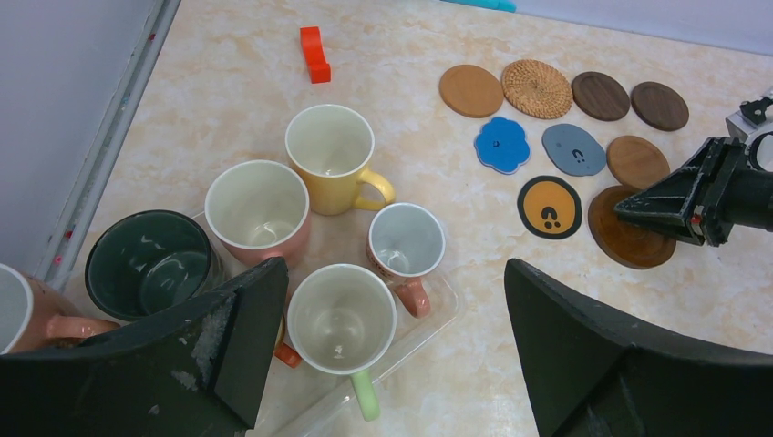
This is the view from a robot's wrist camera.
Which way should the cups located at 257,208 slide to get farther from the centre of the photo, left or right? Left.
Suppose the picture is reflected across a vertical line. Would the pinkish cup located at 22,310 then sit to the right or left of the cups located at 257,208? Right.
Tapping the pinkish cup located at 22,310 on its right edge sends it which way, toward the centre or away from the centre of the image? Away from the centre.
